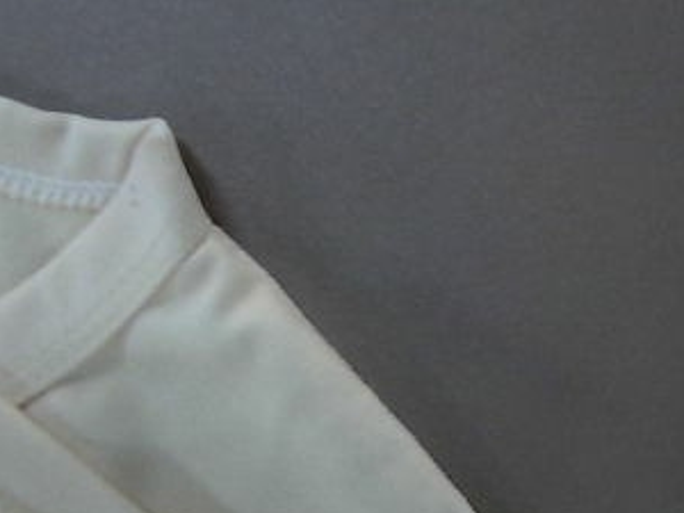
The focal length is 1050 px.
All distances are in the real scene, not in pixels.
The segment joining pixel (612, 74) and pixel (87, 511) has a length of 12 centimetres.
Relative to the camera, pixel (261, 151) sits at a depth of 19 centimetres.
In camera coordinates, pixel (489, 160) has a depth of 18 centimetres.
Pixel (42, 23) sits 20 centimetres from the camera.
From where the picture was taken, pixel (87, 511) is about 18 centimetres away.
